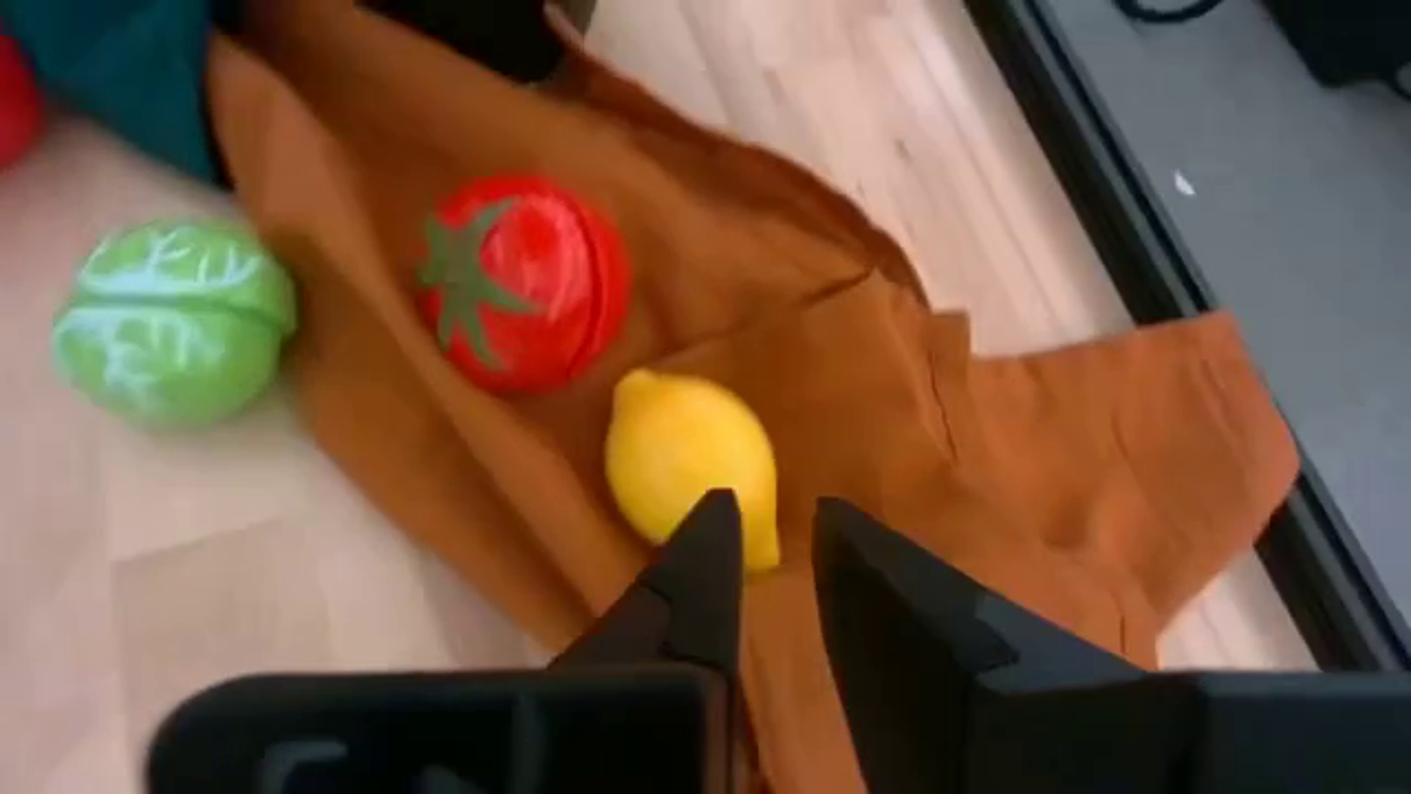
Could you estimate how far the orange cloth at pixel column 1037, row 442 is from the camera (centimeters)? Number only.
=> 24
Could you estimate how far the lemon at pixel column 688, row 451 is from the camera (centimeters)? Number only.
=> 18
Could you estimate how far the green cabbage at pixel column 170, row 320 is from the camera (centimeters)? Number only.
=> 16
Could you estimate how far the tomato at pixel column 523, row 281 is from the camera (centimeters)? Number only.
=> 17
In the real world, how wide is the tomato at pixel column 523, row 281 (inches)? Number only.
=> 2
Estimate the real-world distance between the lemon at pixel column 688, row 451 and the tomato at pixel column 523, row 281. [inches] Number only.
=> 2
